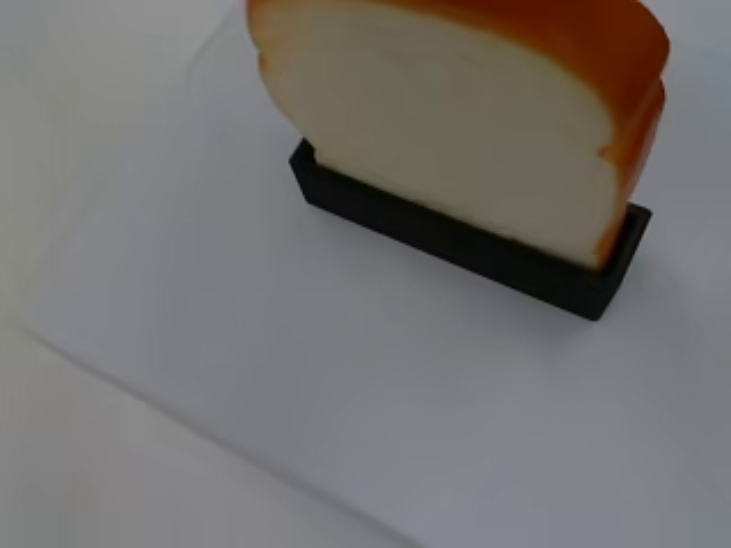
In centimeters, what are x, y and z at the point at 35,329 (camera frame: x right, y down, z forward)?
(-18.8, 3.1, 40.0)

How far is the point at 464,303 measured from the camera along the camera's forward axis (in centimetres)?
37.3

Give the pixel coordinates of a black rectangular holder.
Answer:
(457, 244)

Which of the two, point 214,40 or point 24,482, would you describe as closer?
point 24,482

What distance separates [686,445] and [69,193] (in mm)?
374

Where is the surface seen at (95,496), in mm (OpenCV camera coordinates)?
(-138, 113, 358)

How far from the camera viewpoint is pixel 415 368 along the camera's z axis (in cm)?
36.2

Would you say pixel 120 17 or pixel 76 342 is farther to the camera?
pixel 120 17

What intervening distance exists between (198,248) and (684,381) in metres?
0.27

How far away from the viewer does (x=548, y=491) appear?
332mm

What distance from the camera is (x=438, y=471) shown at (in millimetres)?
341

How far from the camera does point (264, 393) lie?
0.37 metres

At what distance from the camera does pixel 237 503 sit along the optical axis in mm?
348

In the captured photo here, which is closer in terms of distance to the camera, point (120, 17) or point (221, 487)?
point (221, 487)

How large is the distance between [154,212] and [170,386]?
0.361ft

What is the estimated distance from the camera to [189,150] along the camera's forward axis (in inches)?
17.12

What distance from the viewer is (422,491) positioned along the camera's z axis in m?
0.34

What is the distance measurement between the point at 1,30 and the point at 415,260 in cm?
34.6
